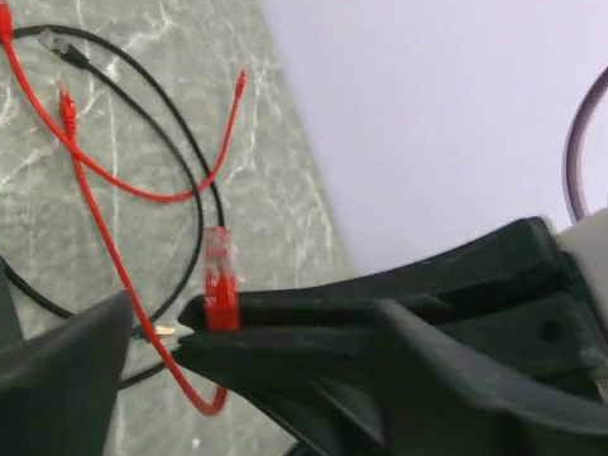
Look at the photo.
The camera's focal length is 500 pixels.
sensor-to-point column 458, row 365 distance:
9.3 cm.
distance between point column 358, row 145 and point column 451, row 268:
66.1 cm.
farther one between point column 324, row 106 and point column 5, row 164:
Point column 324, row 106.
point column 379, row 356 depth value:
13.8 cm.
